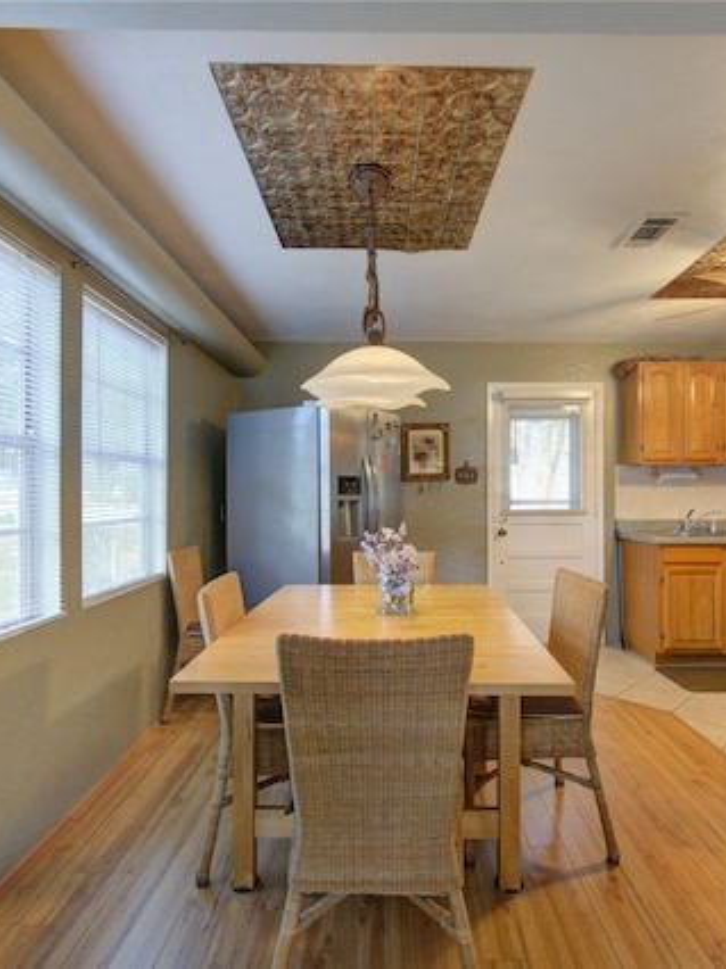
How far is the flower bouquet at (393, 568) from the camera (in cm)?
233.8
